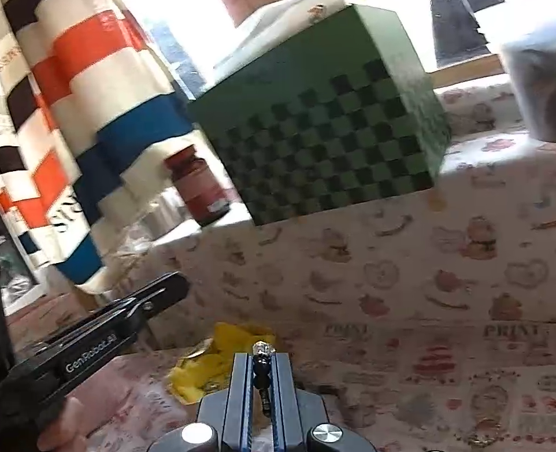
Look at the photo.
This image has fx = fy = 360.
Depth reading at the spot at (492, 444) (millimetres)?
162
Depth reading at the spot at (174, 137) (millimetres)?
432
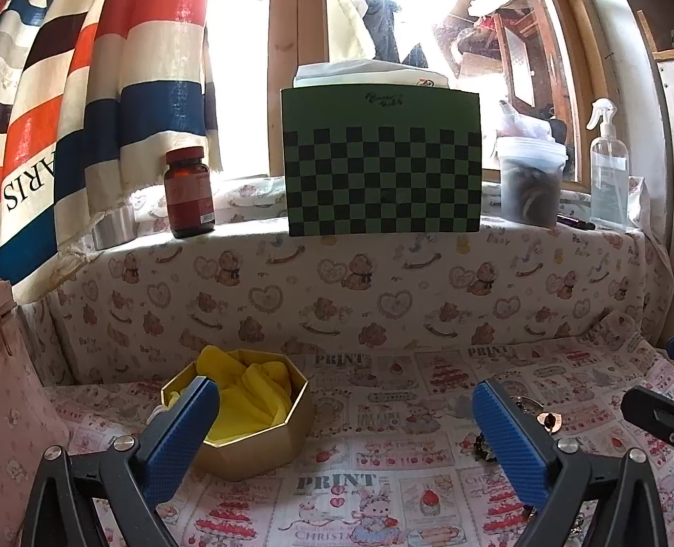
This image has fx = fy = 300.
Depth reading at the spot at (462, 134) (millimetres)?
225
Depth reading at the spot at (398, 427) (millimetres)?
213
